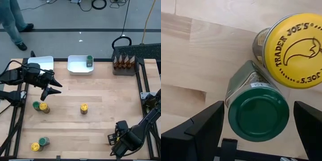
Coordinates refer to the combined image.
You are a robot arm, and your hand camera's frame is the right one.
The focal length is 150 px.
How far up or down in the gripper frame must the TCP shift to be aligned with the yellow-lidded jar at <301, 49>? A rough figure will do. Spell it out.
up four centimetres
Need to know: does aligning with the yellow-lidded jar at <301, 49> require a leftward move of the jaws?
no
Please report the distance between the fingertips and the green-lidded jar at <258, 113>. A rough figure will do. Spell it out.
one centimetre
